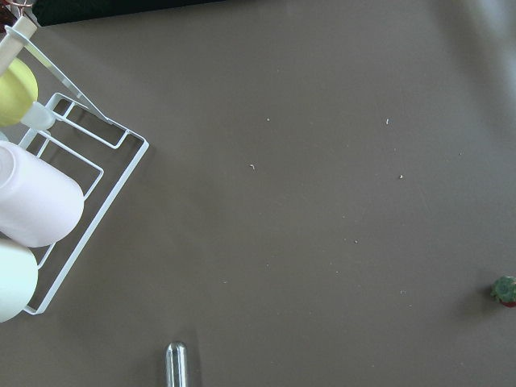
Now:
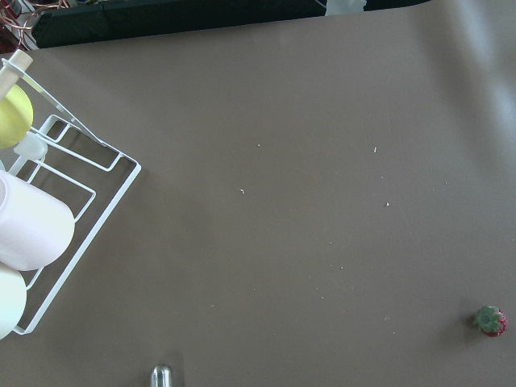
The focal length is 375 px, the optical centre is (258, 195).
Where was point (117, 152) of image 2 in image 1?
[123, 130]
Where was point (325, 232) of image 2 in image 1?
[338, 206]
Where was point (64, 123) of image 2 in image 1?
[69, 101]
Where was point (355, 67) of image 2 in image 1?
[364, 37]
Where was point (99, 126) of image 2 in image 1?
[104, 103]
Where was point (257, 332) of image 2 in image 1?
[271, 308]
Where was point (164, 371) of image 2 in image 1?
[179, 347]
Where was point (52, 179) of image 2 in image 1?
[60, 155]
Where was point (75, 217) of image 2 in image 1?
[84, 194]
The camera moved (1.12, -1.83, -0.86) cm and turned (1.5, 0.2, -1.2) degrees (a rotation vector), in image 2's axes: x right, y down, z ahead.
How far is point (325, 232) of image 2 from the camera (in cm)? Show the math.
Match in image 1: (338, 206)
Lens distortion: small
With the camera's turn undone = (338, 206) rotated by (-1.5, -0.2, 1.2) degrees = (336, 217)
Disparity in y = 217 - 232 = -15 px
Pixels from centre = 217 - 195 = 22 px
Depth = (focal length × move down - pixels from centre × move ahead) / disparity = (375 × (-1.83) - 22 × (-0.86)) / (-15) = (-686.25 - (-18.92)) / (-15) = -667.33 / (-15) = 44.5 cm
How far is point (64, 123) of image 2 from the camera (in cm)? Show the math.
Match in image 1: (69, 101)
Lens distortion: small
With the camera's turn undone = (69, 101) rotated by (-1.5, -0.2, 1.2) degrees = (70, 107)
Disparity in y = 107 - 123 = -16 px
Pixels from centre = 107 - 195 = -88 px
Depth = (focal length × move down - pixels from centre × move ahead) / disparity = (375 × (-1.83) - (-88) × (-0.86)) / (-16) = (-686.25 - 75.68) / (-16) = -761.93 / (-16) = 47.6 cm
